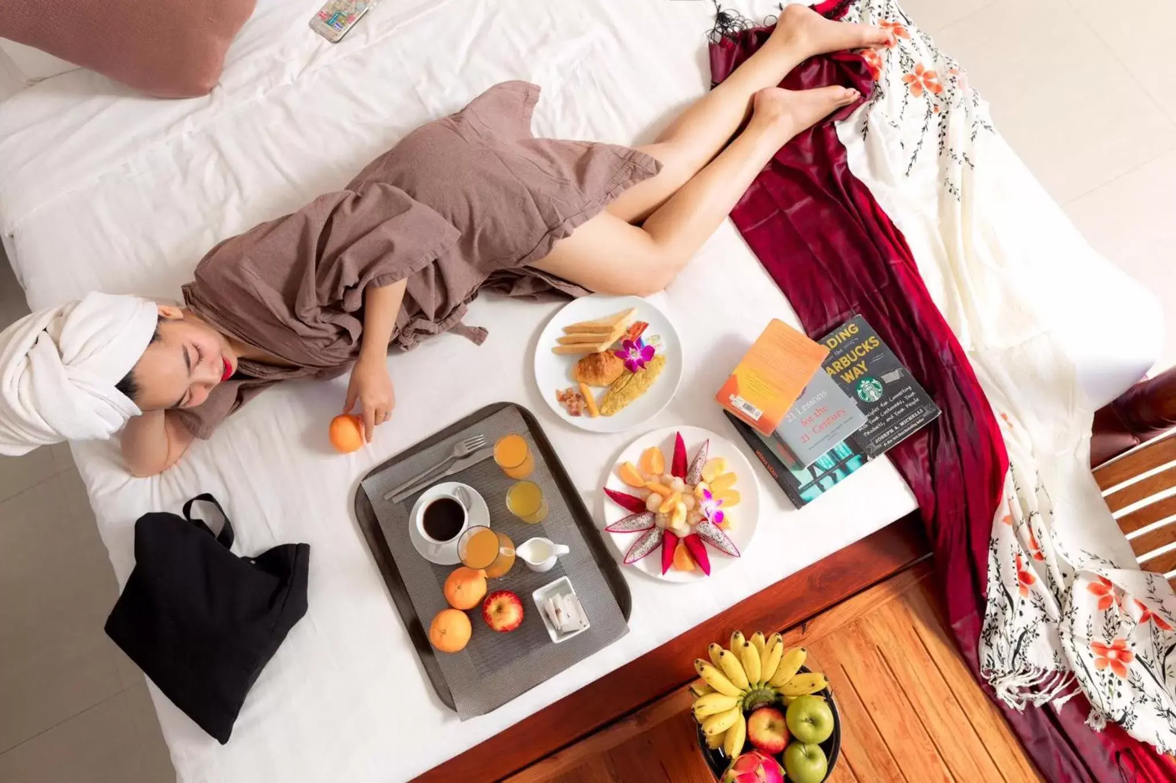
What's your best estimate of how long the banana bunch is? Report lengths in feet. Reply in plain English. The longest side of the banana bunch is approximately 0.7 feet.
Would the orange book seen at x=772, y=376 go between two walls 0.69 feet apart? Reply YES or NO. YES
Would a 0.6 feet slot accommodate the black tote bag widthwise? Reply YES or NO. NO
